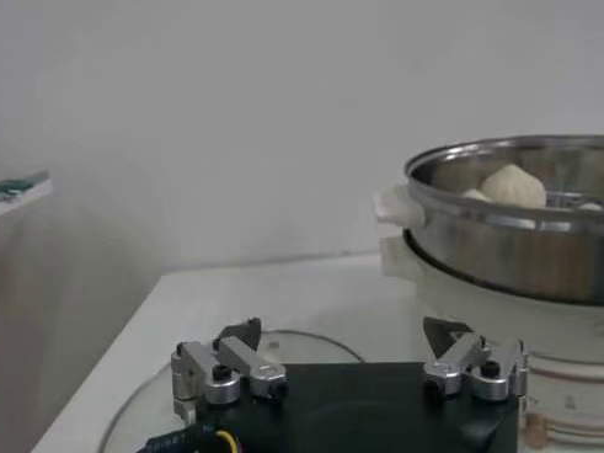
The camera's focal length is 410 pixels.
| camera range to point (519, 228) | 287 mm. |
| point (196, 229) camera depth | 752 mm. |
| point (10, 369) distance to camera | 870 mm. |
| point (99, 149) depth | 708 mm. |
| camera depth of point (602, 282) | 272 mm. |
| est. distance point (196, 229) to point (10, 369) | 529 mm. |
